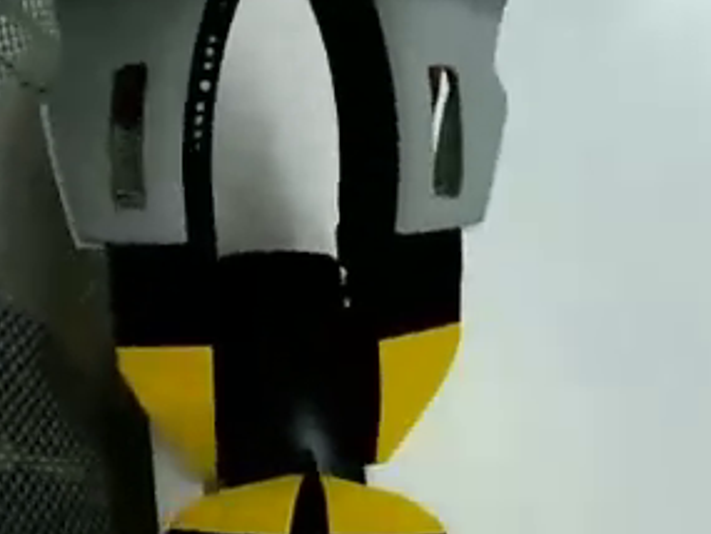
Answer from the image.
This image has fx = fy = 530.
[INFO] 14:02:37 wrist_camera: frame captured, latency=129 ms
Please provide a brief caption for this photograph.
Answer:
Close view of a robotic gripper
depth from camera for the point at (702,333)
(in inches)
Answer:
7.8 inches.
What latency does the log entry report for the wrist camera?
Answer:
The reported latency is 129 ms.
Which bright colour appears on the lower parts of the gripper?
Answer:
Yellow
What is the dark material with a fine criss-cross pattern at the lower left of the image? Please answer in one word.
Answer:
Mesh
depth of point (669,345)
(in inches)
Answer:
7.5 inches.
